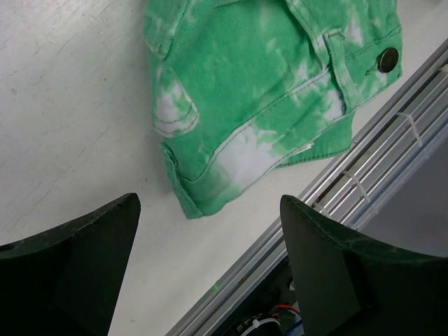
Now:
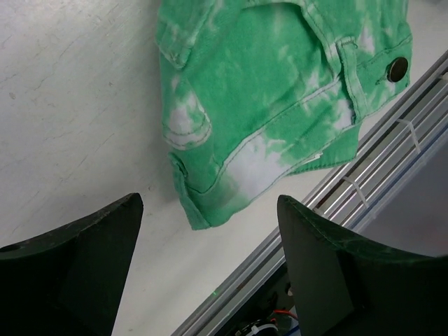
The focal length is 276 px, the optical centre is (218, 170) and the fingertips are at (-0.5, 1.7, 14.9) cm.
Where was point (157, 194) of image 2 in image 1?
[154, 185]
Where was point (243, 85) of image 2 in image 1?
[232, 77]
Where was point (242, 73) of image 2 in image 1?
[230, 66]
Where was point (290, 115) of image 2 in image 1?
[279, 106]
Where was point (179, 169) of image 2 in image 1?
[169, 157]
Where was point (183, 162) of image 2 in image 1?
[172, 150]
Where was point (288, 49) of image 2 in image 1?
[276, 42]
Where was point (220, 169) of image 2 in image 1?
[211, 158]
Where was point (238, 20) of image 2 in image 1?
[223, 15]
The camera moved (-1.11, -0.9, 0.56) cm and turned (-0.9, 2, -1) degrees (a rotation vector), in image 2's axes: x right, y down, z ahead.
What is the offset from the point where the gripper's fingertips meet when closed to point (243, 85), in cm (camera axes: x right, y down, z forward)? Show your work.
In image 1: (232, 77)
Lens distortion: small
With the camera's turn undone = (232, 77) rotated by (0.9, -2, 1) degrees = (224, 72)
Parallax in x = 224 − 243 = -19 px
Pixels from centre = 224 − 218 = 6 px
Depth = (focal length × move right − pixels from centre × move ahead) / parallax = (276 × (-1.11) − 6 × 0.56) / (-19) = (-306.36 − 3.36) / (-19) = -309.72 / (-19) = 16.3 cm
Right of the camera = (x − centre x) × depth / focal length = (243 − 218) × 16.3 / 276 = 1.5 cm
Down from the camera = (y − centre y) × depth / focal length = (85 − 170) × 16.3 / 276 = -5.0 cm
Offset = (right, down, depth) − fingertips = (1.5, -5.0, 16.3) − (-0.5, 1.7, 14.9) = (2.0, -6.7, 1.4) cm
Is that point where the fingertips would close? no
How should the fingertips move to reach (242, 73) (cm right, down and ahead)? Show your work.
In image 1: (230, 66)
Lens distortion: small
With the camera's turn undone = (230, 66) rotated by (0.9, -2, 1) degrees = (222, 61)
Parallax in x = 222 − 242 = -20 px
Pixels from centre = 222 − 218 = 4 px
Depth = (focal length × move right − pixels from centre × move ahead) / parallax = (276 × (-1.11) − 4 × 0.56) / (-20) = (-306.36 − 2.24) / (-20) = -308.6 / (-20) = 15.4 cm
Right of the camera = (x − centre x) × depth / focal length = (242 − 218) × 15.4 / 276 = 1.3 cm
Down from the camera = (y − centre y) × depth / focal length = (73 − 170) × 15.4 / 276 = -5.4 cm
Offset = (right, down, depth) − fingertips = (1.3, -5.4, 15.4) − (-0.5, 1.7, 14.9) = (1.8, -7.1, 0.5) cm
Is that point where the fingertips would close? no
